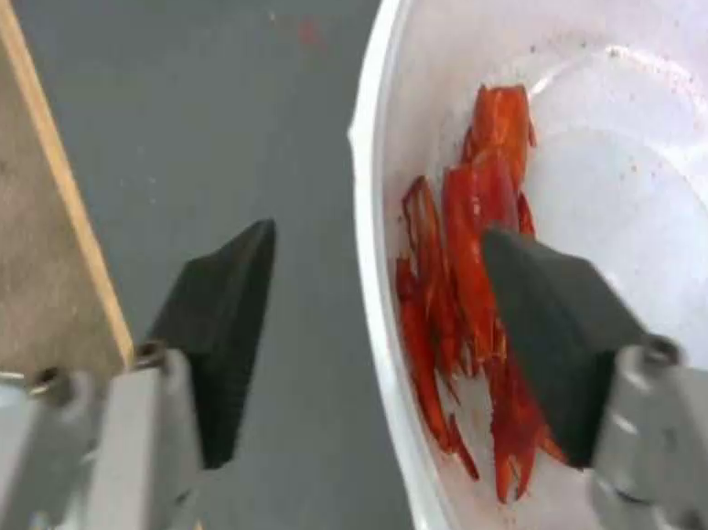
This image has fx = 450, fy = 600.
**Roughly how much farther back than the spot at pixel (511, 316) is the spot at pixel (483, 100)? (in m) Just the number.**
0.074

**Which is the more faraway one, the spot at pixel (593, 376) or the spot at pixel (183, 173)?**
spot at pixel (183, 173)

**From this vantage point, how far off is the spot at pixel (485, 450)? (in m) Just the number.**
0.190

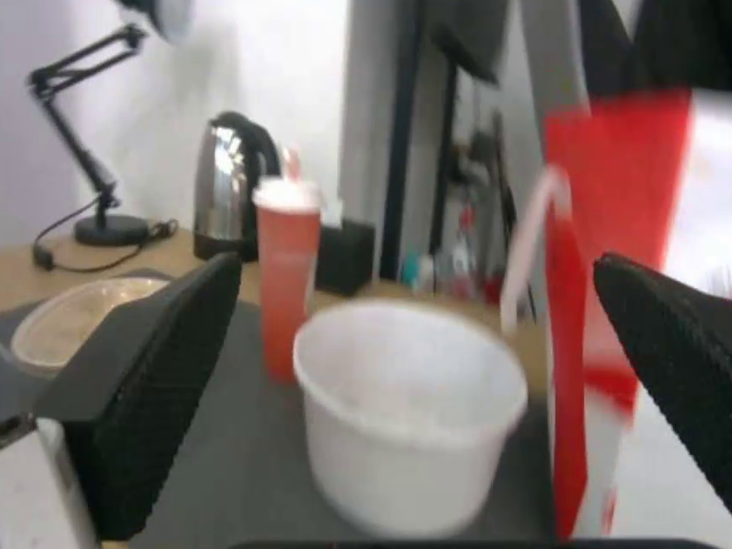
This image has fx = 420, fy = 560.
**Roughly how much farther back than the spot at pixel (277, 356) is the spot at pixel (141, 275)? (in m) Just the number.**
0.252

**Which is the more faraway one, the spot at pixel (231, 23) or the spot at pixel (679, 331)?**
spot at pixel (231, 23)

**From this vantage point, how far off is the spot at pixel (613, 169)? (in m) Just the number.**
0.291

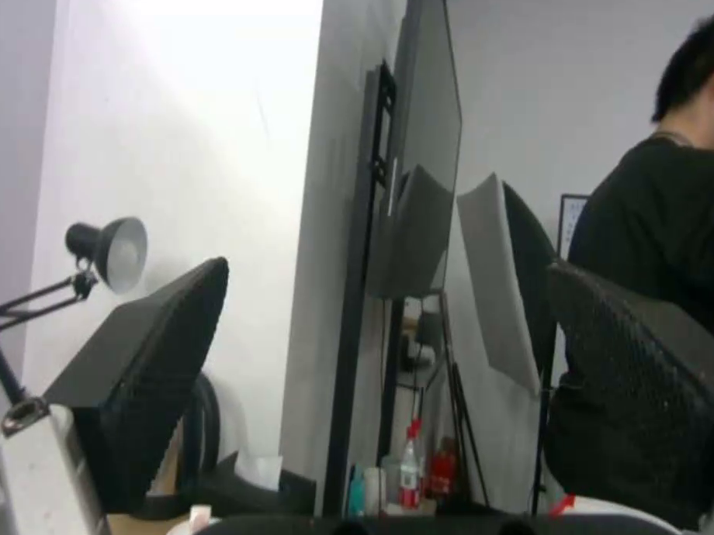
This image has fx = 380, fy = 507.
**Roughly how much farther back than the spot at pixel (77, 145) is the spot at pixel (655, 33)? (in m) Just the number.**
1.603

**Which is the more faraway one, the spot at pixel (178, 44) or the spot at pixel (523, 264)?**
spot at pixel (523, 264)

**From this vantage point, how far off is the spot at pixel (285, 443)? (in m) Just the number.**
0.846

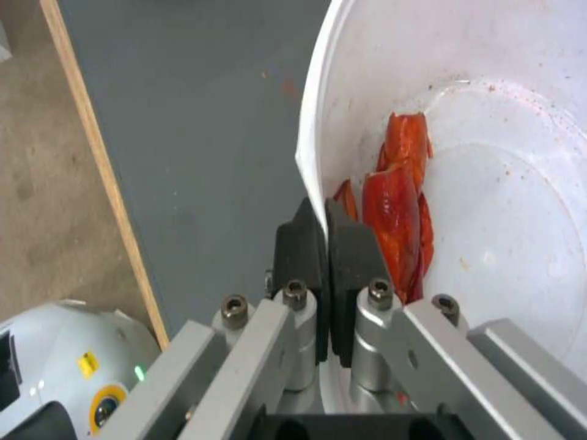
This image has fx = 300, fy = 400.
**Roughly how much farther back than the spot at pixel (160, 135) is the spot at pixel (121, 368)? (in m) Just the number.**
0.416

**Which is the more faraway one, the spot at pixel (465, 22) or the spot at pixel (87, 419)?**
spot at pixel (87, 419)

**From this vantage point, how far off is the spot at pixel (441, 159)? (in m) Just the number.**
0.189

